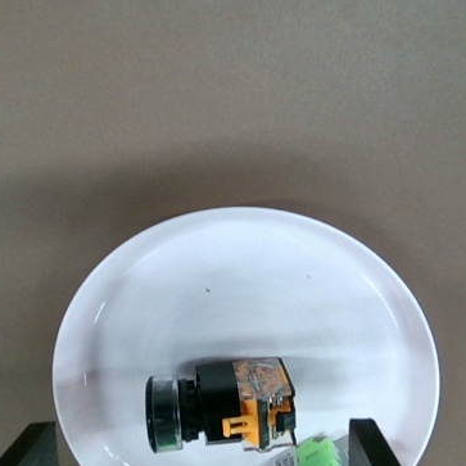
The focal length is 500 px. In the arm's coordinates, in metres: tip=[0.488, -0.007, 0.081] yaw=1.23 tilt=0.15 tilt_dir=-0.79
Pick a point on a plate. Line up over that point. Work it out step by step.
Plate: at (245, 277)
Going straight down, the gripper lands at: (223, 324)
Error right in the picture ≈ 0.011 m
Error up in the picture ≈ 0.025 m
Picture right, in the arm's axes = (cos(yaw), sin(yaw)) = (cos(1.23), sin(1.23)) = (0.334, 0.942)
Picture up, in the arm's axes = (-sin(yaw), cos(yaw)) = (-0.942, 0.334)
Move = error right * picture right + error up * picture up = 0.011 * (0.334, 0.942) + 0.025 * (-0.942, 0.334) = (-0.020, 0.019) m
Goal = tip + move = (0.488, -0.007) + (-0.020, 0.019) = (0.468, 0.012) m
Distance to move = sqrt((-0.020)^2 + 0.019^2) = 0.028 m
Lined up already (within 0.02 m)? 0.028 >= 0.02, so no
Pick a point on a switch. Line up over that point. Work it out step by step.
Switch: at (221, 405)
Going straight down, the gripper lands at: (223, 324)
Error right in the picture ≈ 0.001 m
Error up in the picture ≈ -0.024 m
Picture right, in the arm's axes = (cos(yaw), sin(yaw)) = (cos(1.23), sin(1.23)) = (0.334, 0.942)
Picture up, in the arm's axes = (-sin(yaw), cos(yaw)) = (-0.942, 0.334)
Move = error right * picture right + error up * picture up = 0.001 * (0.334, 0.942) + (-0.024) * (-0.942, 0.334) = (0.023, -0.007) m
Goal = tip + move = (0.488, -0.007) + (0.023, -0.007) = (0.511, -0.014) m
Distance to move = sqrt(0.023^2 + (-0.007)^2) = 0.024 m
Lined up already (within 0.02 m)? 0.024 >= 0.02, so no
